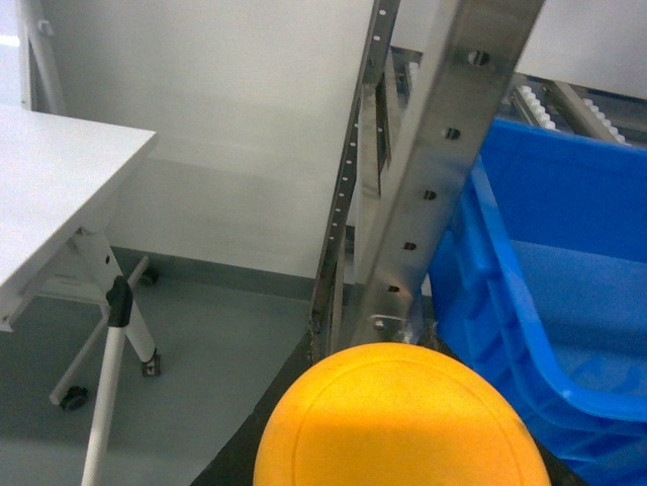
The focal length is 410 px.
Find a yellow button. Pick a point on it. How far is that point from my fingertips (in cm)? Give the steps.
Where the fingertips would meet: pixel (366, 347), depth ≈ 10.1 cm
Yellow button: pixel (400, 420), depth ≈ 6.9 cm
Ahead = object depth − fingertip depth = 6.9 − 10.1 = -3.2 cm
Right of the fingertips ≈ 0.3 cm
Down from the fingertips ≈ 0.5 cm
Straight-line distance = √(ahead² + right² + down²) = √((-3.2)² + 0.3² + 0.5²) = 3.3 cm
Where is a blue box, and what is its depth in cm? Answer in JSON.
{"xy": [552, 273], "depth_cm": 51.3}
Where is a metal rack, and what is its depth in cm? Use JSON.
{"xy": [425, 171], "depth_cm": 29.7}
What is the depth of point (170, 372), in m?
1.164
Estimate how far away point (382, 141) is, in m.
0.758
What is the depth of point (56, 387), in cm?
99.0
